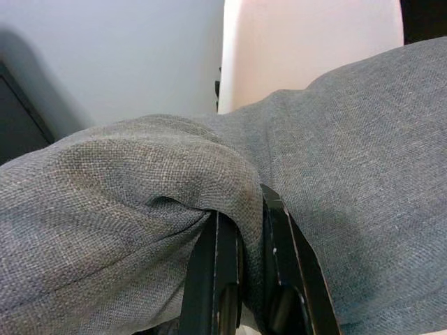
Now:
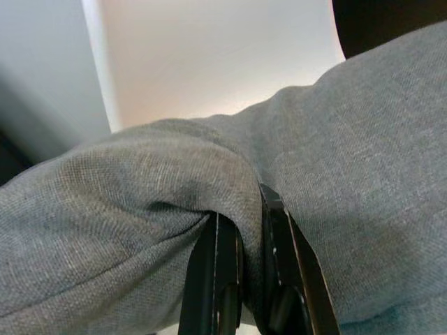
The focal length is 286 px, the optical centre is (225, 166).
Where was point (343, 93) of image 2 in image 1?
[339, 98]
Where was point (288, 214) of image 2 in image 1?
on the gripper
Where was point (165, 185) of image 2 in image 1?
[171, 181]
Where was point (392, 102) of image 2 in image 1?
[385, 110]
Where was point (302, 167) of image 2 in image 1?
[299, 167]
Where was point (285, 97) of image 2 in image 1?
[279, 100]
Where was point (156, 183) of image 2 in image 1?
[161, 178]
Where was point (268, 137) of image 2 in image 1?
[266, 136]
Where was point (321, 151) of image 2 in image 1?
[318, 153]
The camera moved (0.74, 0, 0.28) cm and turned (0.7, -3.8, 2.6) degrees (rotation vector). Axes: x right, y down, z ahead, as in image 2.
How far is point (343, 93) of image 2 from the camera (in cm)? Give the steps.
In image 1: (339, 98)
Lens distortion: small
Corrected for the turn = (339, 98) rotated by (-0.7, 3.8, -2.6) degrees = (358, 94)
Shift in x = 358 - 343 = 15 px
Pixels from centre = 358 - 225 = 133 px
Depth = (focal length * move right - pixels from centre * move ahead) / shift = (286 * 0.74 - 133 * 0.28) / 15 = (211.64 - 37.24) / 15 = 174.4 / 15 = 11.6 cm
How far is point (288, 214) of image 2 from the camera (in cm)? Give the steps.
In image 1: it moves with the camera, so can't triangulate
Depth by eye: about 8.2 cm
